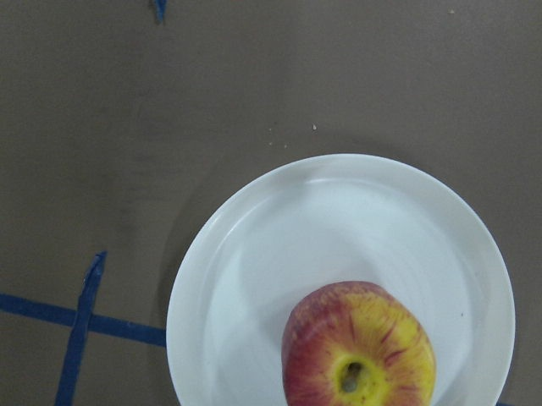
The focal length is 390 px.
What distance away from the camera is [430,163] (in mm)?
227

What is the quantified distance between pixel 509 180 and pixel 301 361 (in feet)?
0.527

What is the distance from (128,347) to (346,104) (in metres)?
0.185

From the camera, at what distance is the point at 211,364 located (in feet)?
0.712

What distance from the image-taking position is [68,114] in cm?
21.8

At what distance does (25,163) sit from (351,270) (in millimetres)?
190

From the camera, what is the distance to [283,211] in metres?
0.217

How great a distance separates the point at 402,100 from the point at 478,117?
0.151 ft

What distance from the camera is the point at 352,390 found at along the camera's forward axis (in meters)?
0.171

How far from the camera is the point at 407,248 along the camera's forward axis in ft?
0.720

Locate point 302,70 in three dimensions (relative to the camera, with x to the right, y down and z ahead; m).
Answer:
(0.018, -0.076, 0.223)

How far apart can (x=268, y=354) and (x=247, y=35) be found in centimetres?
17.9

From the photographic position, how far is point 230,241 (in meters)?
0.217

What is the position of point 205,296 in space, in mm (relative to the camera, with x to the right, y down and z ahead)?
(-36, 50, 216)

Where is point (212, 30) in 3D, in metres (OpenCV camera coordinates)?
(-0.033, -0.098, 0.220)

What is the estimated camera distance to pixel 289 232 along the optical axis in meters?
0.218

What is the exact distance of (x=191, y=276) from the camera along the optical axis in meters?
0.213

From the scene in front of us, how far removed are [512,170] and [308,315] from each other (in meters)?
0.150
